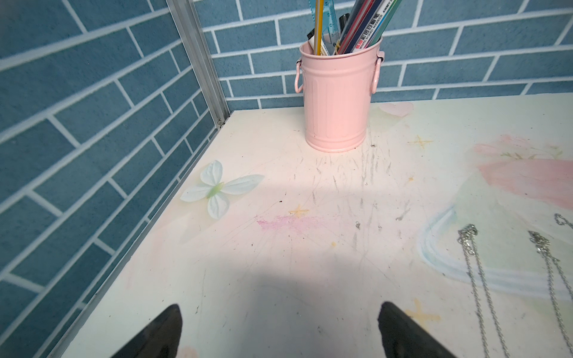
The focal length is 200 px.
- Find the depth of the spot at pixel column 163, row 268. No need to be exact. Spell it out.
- two hundred eleven millimetres
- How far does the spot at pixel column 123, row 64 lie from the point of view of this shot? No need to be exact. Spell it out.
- three hundred one millimetres
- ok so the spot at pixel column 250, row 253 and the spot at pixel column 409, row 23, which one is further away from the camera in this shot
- the spot at pixel column 409, row 23
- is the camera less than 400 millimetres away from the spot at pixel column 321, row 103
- yes
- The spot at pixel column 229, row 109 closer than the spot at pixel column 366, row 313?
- no
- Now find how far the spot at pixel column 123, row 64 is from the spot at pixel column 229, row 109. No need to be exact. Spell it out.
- one hundred eighty-five millimetres
